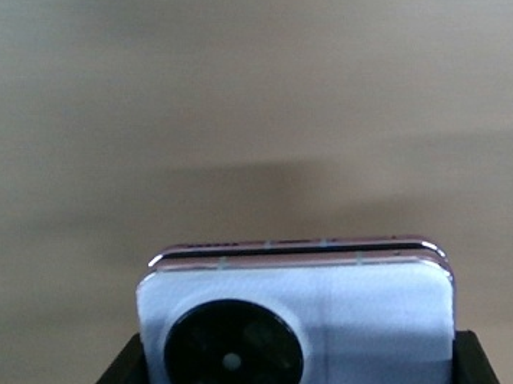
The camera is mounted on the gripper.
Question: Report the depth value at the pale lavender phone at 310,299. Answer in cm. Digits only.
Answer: 12.6

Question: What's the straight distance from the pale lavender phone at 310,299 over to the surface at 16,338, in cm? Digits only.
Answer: 18.4

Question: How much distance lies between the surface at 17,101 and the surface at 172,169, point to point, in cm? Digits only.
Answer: 6.2

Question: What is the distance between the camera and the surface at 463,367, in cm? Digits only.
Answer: 12.8

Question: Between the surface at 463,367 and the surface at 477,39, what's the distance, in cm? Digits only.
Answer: 11.8

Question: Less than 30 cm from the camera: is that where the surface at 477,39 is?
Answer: yes

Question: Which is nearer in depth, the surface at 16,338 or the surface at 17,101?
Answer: surface at 17,101

